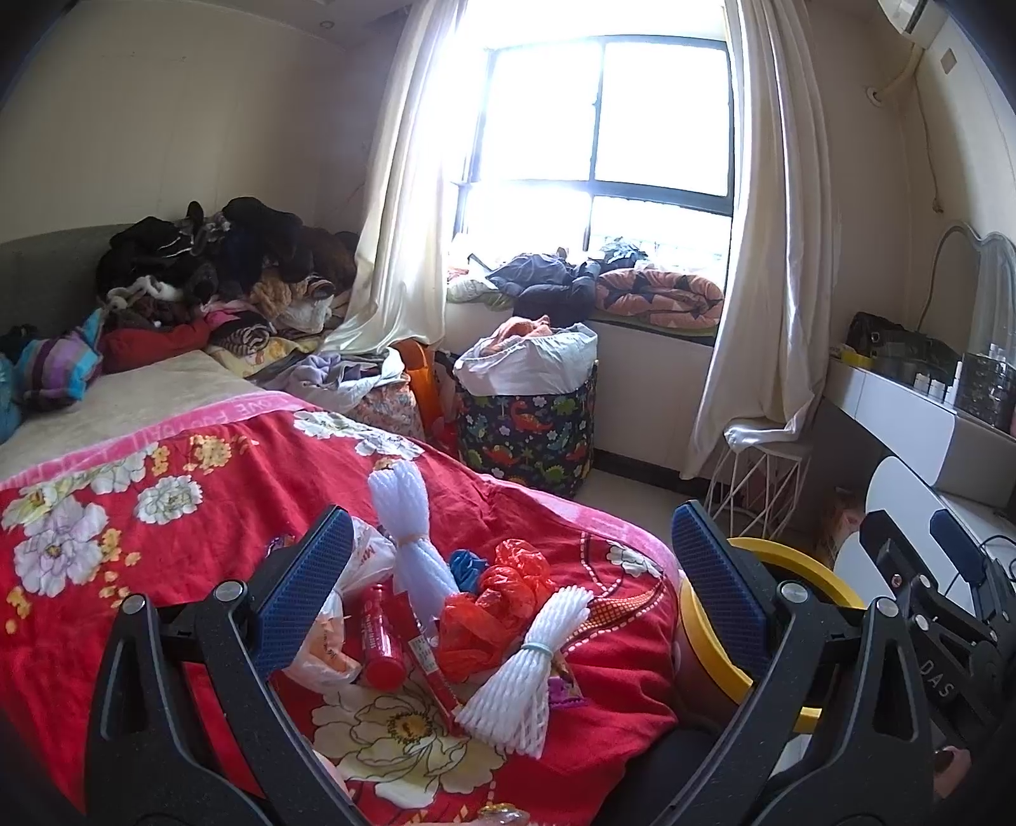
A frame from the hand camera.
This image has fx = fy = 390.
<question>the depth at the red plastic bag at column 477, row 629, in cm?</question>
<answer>approximately 23.5 centimeters</answer>
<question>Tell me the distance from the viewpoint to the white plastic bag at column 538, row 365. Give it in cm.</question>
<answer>approximately 125.2 centimeters</answer>
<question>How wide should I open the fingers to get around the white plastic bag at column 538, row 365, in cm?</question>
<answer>approximately 18.7 centimeters</answer>
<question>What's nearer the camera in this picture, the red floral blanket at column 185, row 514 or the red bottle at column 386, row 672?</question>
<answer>the red bottle</answer>
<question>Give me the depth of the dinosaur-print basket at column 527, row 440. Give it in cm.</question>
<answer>approximately 132.5 centimeters</answer>
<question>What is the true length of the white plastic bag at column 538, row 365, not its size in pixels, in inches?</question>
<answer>approximately 19.8 inches</answer>
